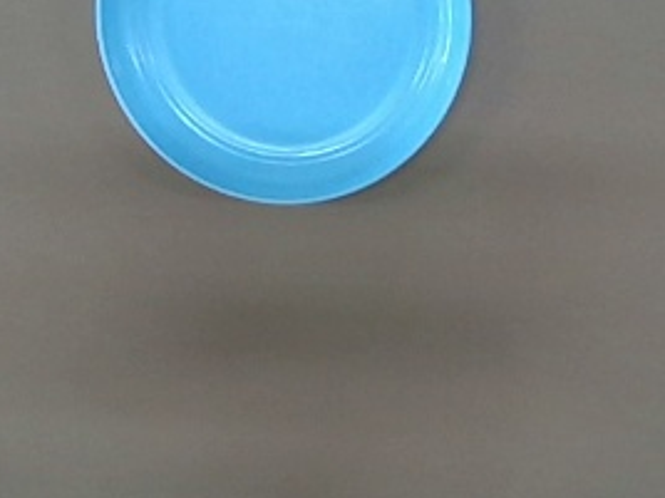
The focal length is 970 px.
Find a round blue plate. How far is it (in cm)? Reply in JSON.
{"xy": [284, 16], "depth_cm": 52.1}
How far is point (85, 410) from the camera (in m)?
0.595
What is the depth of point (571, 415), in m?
0.588
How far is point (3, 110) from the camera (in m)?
0.545
